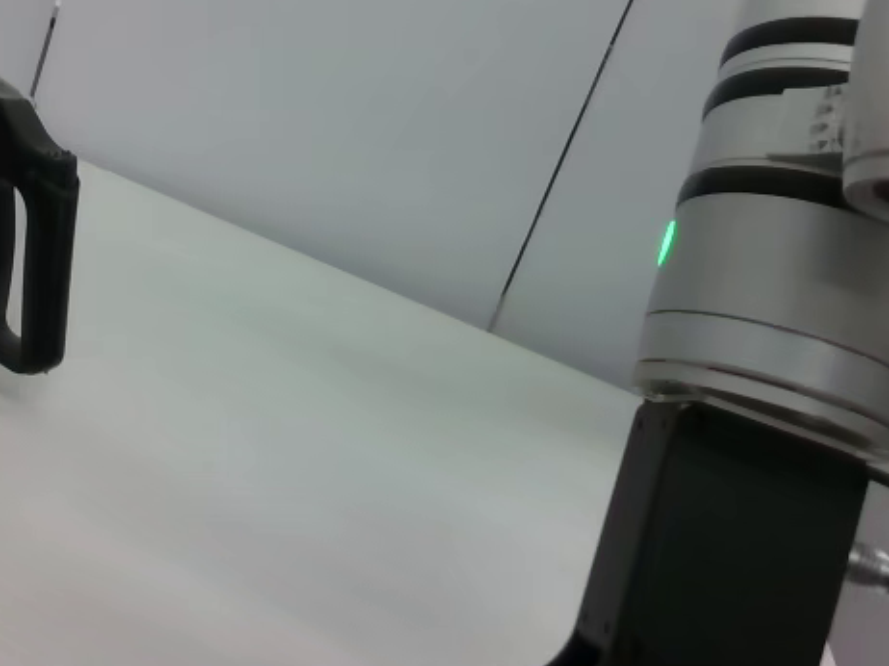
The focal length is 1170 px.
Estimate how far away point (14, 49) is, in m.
0.858
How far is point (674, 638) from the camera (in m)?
0.265
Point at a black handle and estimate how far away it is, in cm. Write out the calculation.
Location: (14, 156)
Edges: (18, 92), (24, 373)
Apparent size = √((24 - 18)² + (373 - 92)²) = 281 px
Actual size ≈ 11.1 cm
Distance = focal length · actual size / apparent size = 1170 · 11.1 / 281 = 46.2 cm
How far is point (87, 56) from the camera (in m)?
0.871
